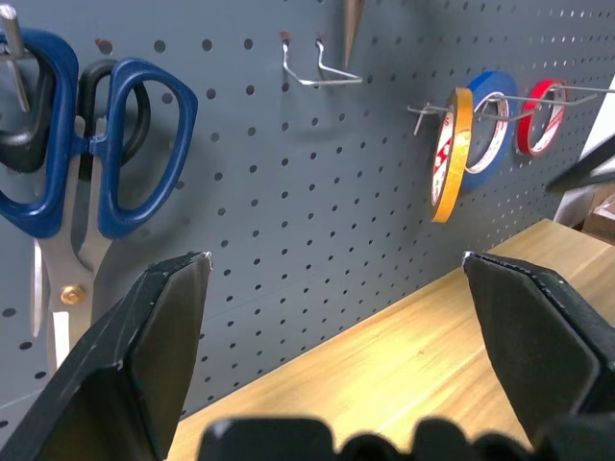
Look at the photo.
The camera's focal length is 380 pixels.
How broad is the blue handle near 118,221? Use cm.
3.8 cm
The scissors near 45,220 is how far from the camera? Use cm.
15.1 cm
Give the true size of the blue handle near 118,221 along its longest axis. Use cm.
7.6 cm
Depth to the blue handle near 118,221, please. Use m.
0.165 m
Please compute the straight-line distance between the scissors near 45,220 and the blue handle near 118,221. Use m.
0.027 m
